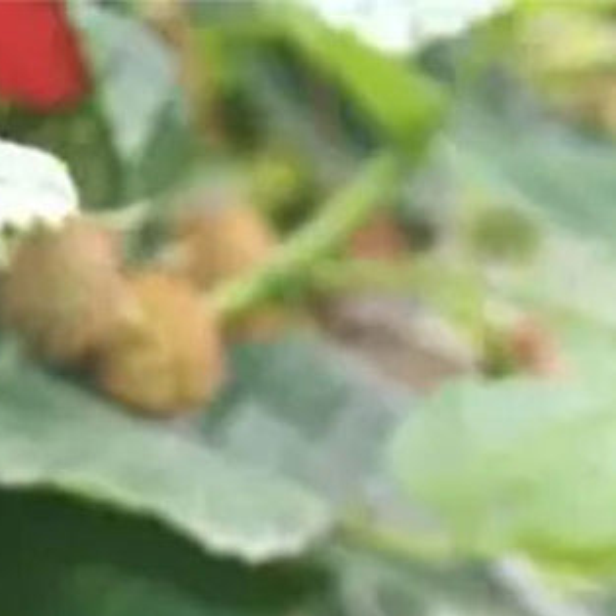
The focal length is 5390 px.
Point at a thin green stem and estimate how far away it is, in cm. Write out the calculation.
Location: (317, 233)
Endpoints: (221, 317), (417, 149)
Apparent size = √((417 − 221)² + (317 − 149)²) = 258 px
True size ≈ 2.6 cm
Depth = focal length × true size ÷ apparent size = 5390 × 2.6 ÷ 258 = 54.3 cm
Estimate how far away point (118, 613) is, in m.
0.486
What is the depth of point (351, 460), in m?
0.520
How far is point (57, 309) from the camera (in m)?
0.479
